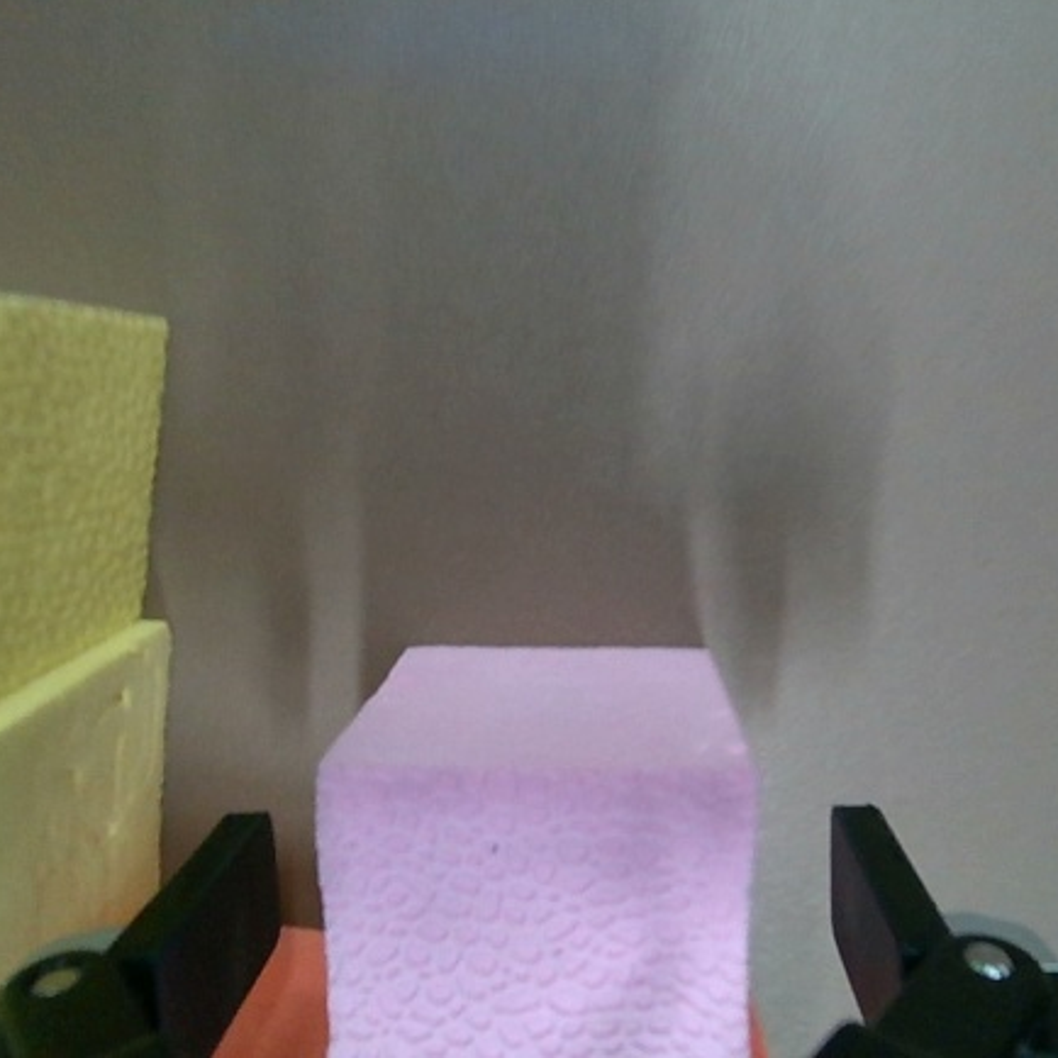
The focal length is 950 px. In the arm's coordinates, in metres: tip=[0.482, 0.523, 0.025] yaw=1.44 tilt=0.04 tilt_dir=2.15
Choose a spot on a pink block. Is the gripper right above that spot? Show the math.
Pink block: pixel (539, 866)
Going straight down, the gripper lands at: (555, 820)
Error right in the picture ~ -0.001 m
Error up in the picture ~ 0.010 m (as if seen from straight overhead; perspective puts the point's pixel below the landing spot)
Picture right, in the arm's axes = (cos(yaw), sin(yaw)) = (cos(1.44), sin(1.44)) = (0.130, 0.991)
Picture up, in the arm's axes = (-sin(yaw), cos(yaw)) = (-0.991, 0.130)
Move = error right * picture right + error up * picture up = -0.001 * (0.130, 0.991) + 0.010 * (-0.991, 0.130) = (-0.010, 0.000) m
Target = tip + move = (0.482, 0.523) + (-0.010, 0.000) = (0.472, 0.523) m
Length of the move = sqrt((-0.010)**2 + 0.000**2) = 0.010 m
Lined up (within 0.02 m)? 0.010 < 0.02, so yes
